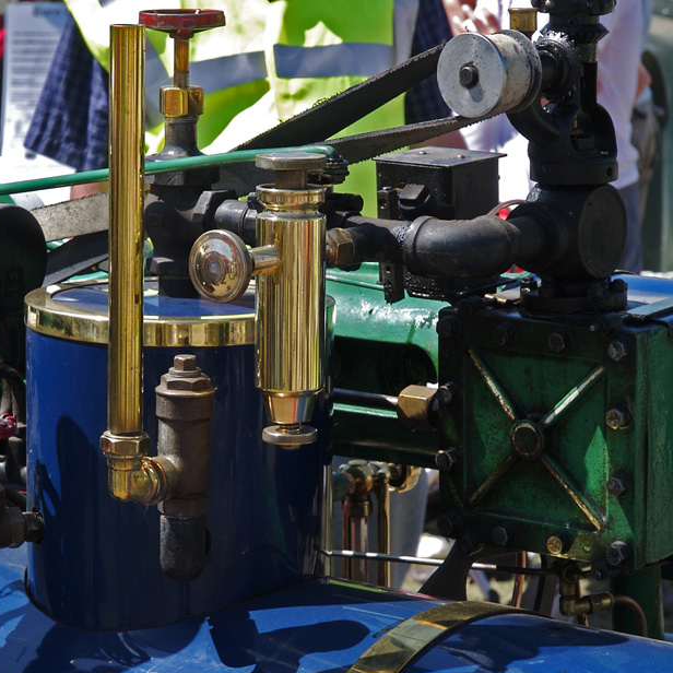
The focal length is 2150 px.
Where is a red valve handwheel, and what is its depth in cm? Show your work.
Location: (181, 21)
Endpoints: (139, 21), (224, 21)
Size in pixels = 224 - 139 = 85 px
Real size ≈ 7.8 cm
Depth = focal length × real size / size in pixels = 2150 × 7.8 / 85 = 197.3 cm
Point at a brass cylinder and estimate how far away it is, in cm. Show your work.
Location: (125, 232)
Endpoints: (125, 432), (128, 25)
Size in pixels = √((128 - 125)² + (432 - 25)²) = 407 px
Real size ≈ 33.8 cm
Depth = focal length × real size / size in pixels = 2150 × 33.8 / 407 = 178.6 cm
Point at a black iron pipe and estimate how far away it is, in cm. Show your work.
Location: (473, 246)
Endpoints: (402, 248), (551, 243)
Size in pixels = √((551 - 402)² + (248 - 243)²) = 149 px
Real size ≈ 13.1 cm
Depth = focal length × real size / size in pixels = 2150 × 13.1 / 149 = 189.0 cm
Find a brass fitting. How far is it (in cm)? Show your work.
Location: (292, 298)
Endpoints: (290, 447), (292, 152)
Size in pixels = √((292 - 290)² + (447 - 152)²) = 295 px
Real size ≈ 24.5 cm
Depth = focal length × real size / size in pixels = 2150 × 24.5 / 295 = 178.6 cm
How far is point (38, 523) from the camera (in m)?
1.992
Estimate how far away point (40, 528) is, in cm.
199.5
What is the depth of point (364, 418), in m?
2.274
